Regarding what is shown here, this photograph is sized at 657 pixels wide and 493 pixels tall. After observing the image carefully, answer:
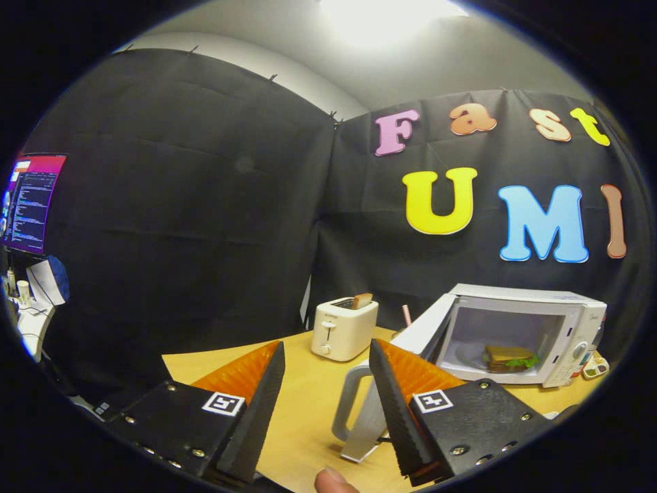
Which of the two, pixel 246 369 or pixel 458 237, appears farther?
pixel 458 237

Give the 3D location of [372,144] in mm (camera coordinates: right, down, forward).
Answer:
(237, -637, 1082)

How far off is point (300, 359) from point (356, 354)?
0.521ft

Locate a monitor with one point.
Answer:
(31,201)

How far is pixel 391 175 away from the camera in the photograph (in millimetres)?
962

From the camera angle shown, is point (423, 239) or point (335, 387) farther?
point (423, 239)

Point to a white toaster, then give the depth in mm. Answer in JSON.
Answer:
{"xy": [343, 328], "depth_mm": 522}

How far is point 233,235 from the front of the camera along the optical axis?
86.9 cm

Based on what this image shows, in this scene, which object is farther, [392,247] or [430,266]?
[392,247]

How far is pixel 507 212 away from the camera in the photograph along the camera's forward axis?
23.29 inches

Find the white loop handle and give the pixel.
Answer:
(349, 404)

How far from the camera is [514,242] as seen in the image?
1.844 ft

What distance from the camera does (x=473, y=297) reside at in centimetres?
37.2

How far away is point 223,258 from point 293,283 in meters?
0.379

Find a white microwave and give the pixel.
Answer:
[569, 321]

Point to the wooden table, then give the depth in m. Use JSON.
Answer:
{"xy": [308, 418], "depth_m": 0.289}

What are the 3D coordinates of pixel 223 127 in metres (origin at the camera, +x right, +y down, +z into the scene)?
(-0.467, -0.621, 0.791)

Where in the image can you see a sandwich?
[507,357]

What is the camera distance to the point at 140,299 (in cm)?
59.3

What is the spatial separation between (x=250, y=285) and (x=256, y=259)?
0.429 feet

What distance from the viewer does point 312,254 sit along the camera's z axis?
114.5 cm

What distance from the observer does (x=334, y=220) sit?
1133mm

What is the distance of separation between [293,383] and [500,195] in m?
0.924
